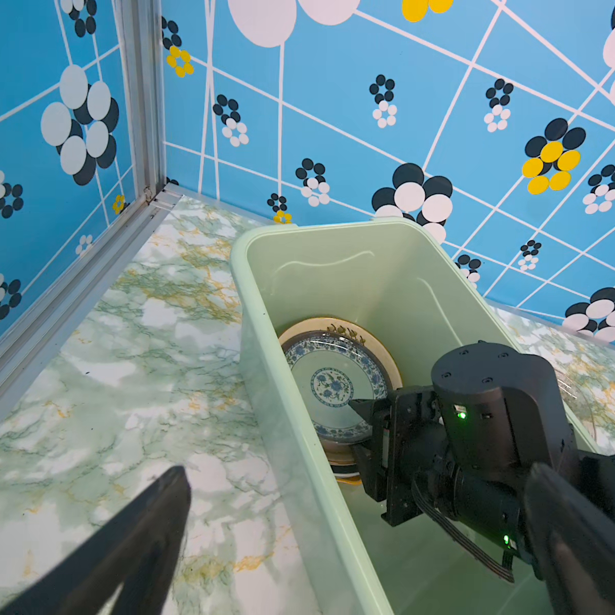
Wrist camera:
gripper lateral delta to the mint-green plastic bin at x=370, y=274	right by 2.7 cm
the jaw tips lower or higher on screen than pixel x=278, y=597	higher
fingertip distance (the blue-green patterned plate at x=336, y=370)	35.1 cm
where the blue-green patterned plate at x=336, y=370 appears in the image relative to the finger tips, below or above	above
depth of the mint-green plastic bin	46.6 cm
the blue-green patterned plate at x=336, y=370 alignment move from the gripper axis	left by 1.8 cm, then down by 19.9 cm
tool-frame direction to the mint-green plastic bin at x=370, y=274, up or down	down
